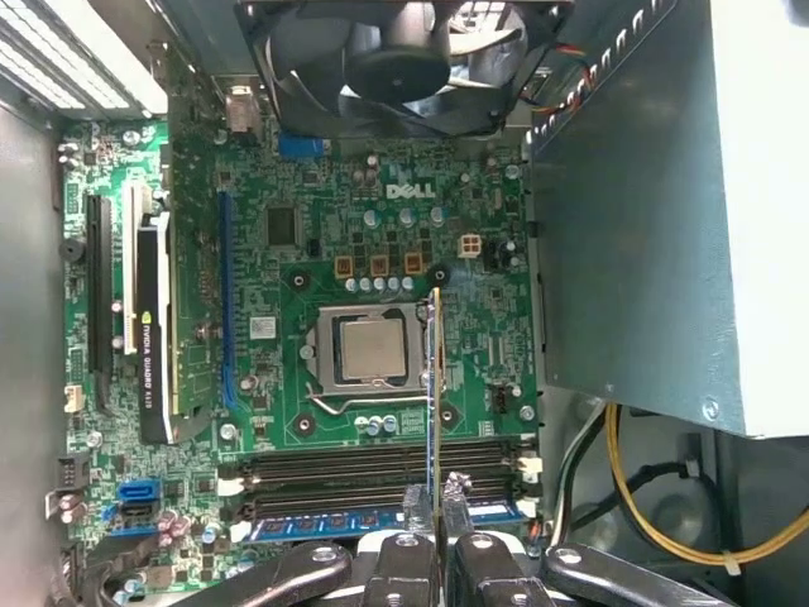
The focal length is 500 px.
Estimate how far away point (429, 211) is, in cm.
27.2
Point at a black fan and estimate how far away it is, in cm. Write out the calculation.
Pixel: (383, 68)
Opposite edges: (259, 68), (535, 68)
Size in the image = 535 - 259 = 276 px
Actual size ≈ 9.4 cm
Depth = focal length × actual size / size in the image = 500 × 9.4 / 276 = 17.0 cm
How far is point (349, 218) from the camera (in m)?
0.27
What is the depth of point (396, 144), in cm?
27.3
